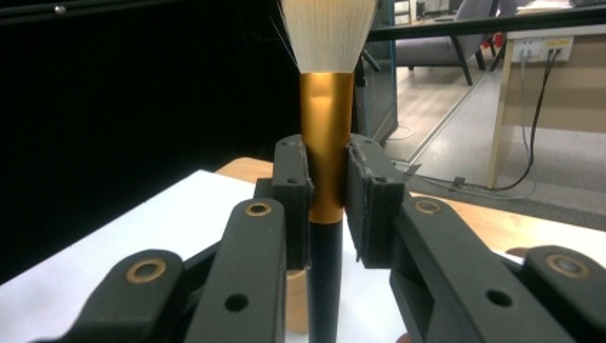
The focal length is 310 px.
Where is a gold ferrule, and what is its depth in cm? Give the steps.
Pixel: (326, 87)
Opposite edges: (326, 73), (326, 223)
Size in pixels = 223 - 73 = 150 px
Real size ~ 4.8 cm
Distance = focal length * real size / size in pixels = 310 * 4.8 / 150 = 9.9 cm
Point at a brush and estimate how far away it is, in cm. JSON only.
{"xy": [326, 25], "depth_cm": 8.8}
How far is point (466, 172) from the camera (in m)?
1.721
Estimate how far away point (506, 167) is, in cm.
166.6
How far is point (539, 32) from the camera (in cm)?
114.1
